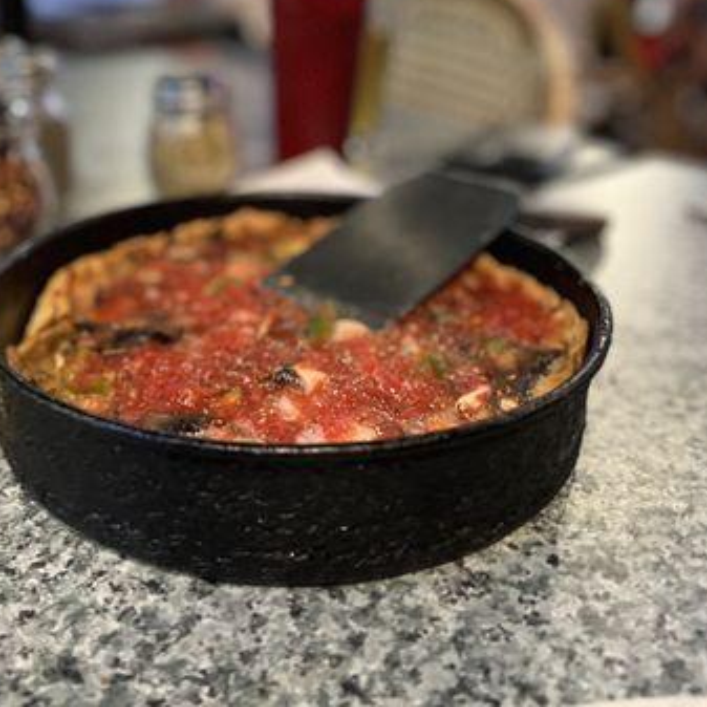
[request] how long is the thing, the glass shaker located at (38, 103)
Reply in plain English.
[reply] Around 10.0 cm, longest side.
[request] distance camera the glass shaker located at (38, 103)
Reply in plain English.
[reply] About 90.0 cm from the camera.
